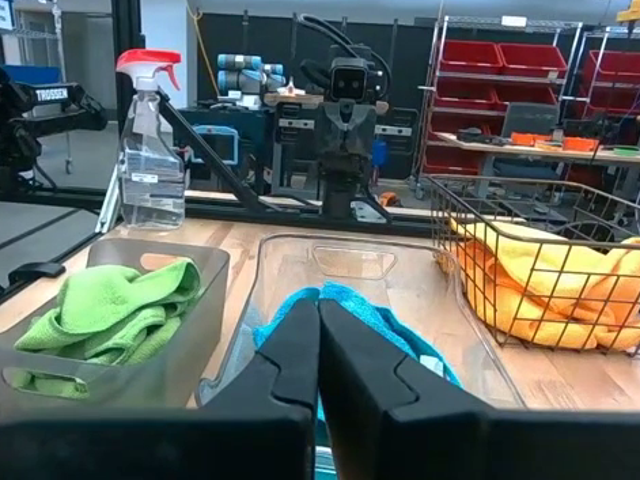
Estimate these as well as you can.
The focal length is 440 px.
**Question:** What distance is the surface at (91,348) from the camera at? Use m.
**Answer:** 0.285 meters.

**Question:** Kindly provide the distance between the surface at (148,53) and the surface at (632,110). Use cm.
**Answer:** 462.3 centimeters.

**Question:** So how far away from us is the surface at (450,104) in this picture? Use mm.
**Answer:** 4486 millimeters.

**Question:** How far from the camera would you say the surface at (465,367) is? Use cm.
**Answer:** 42.0 centimeters.

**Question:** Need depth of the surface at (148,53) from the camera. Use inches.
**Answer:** 24.2 inches.

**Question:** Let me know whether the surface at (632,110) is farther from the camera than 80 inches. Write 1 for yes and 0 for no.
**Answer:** 1

